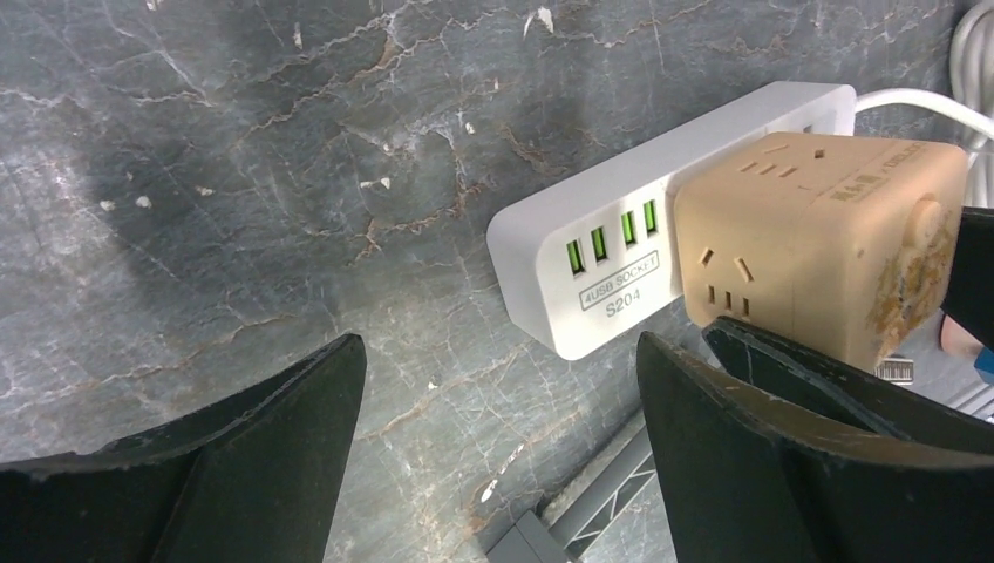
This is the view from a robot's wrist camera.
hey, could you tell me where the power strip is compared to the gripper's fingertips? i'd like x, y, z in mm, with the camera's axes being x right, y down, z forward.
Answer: (26, -32, 7)
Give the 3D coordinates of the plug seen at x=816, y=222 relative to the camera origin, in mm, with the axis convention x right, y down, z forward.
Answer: (77, -15, 124)
